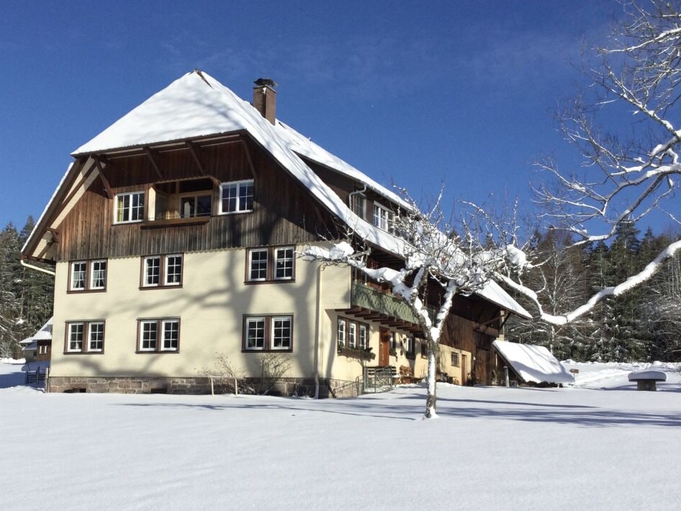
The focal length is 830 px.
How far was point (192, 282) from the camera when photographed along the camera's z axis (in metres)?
30.0

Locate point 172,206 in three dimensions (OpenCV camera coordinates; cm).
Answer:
(-644, -187, 3163)

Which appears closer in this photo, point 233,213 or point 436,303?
point 233,213

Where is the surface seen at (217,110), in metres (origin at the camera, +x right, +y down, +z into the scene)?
(-4.42, -5.22, 29.86)

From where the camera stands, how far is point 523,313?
142 feet

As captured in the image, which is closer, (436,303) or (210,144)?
(210,144)

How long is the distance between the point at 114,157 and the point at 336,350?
11.2 meters

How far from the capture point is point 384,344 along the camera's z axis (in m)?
32.6

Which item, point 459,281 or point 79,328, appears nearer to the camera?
point 459,281

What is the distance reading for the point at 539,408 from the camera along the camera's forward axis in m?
20.0

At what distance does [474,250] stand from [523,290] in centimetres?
786

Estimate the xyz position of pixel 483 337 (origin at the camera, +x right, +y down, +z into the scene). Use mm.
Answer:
(7265, 4151, 42709)

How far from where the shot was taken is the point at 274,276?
28.7 metres

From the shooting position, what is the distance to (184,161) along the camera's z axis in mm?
30217

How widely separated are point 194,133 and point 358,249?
7074 millimetres

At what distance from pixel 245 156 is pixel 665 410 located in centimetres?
1616

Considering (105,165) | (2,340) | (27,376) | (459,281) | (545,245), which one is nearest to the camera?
(459,281)

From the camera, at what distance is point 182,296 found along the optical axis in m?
30.1

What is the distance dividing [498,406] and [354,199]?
13.3m

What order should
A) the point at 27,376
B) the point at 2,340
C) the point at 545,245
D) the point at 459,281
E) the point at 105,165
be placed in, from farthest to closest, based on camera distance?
the point at 2,340
the point at 27,376
the point at 105,165
the point at 545,245
the point at 459,281

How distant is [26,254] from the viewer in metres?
32.4

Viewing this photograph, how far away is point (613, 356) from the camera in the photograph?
59.8 meters

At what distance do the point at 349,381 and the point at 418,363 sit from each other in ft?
24.7
